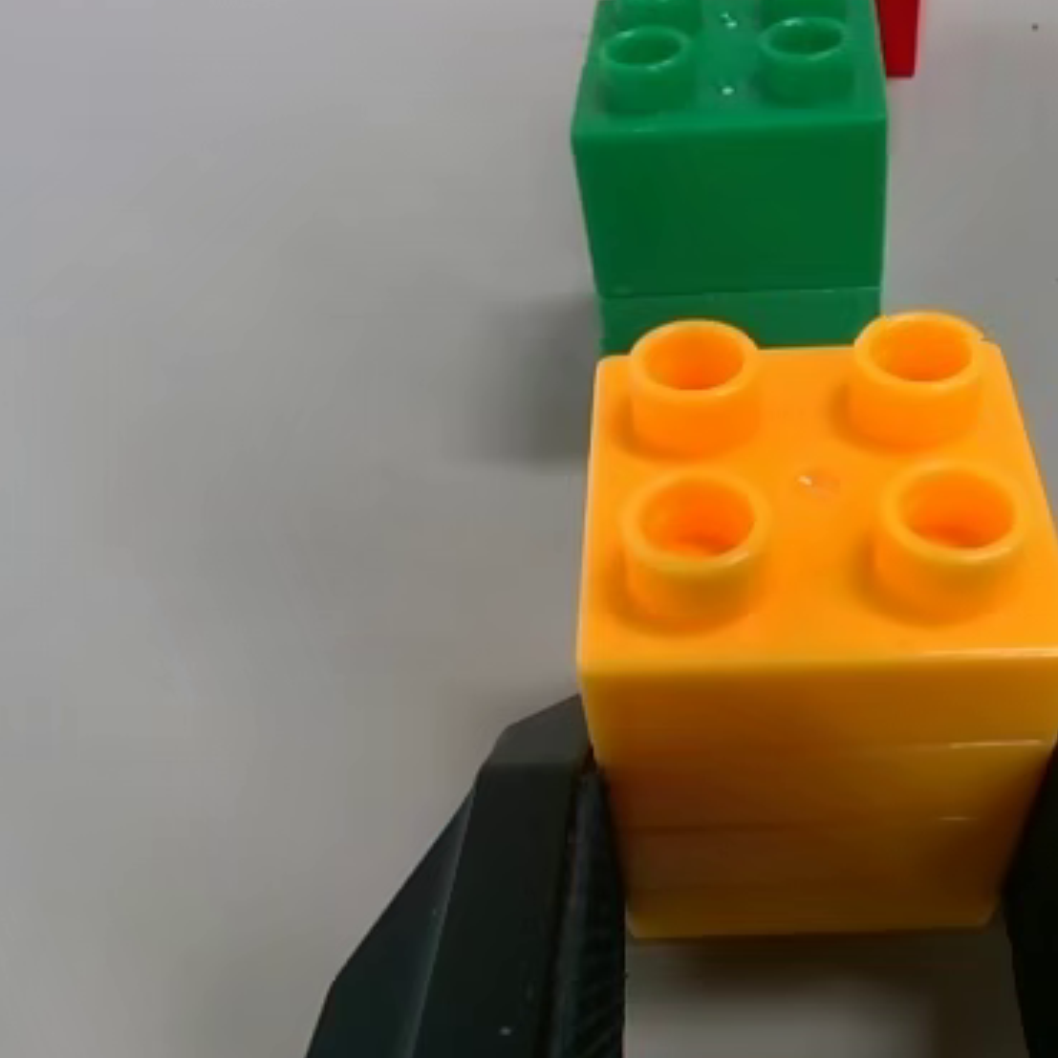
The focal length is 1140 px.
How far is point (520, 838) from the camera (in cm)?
7.2
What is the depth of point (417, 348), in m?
0.134
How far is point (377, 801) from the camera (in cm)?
8.8
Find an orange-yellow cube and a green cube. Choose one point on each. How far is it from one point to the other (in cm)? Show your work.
Orange-yellow cube: pixel (821, 615), depth ≈ 7.2 cm
Green cube: pixel (735, 144), depth ≈ 10.0 cm
Gap in the image plane ≈ 4.3 cm
Depth gap = 10.0 - 7.2 = 2.8 cm
Total distance = √(gap in the image plane² + depth gap²) = √(4.3² + 2.8²) = 5.1 cm
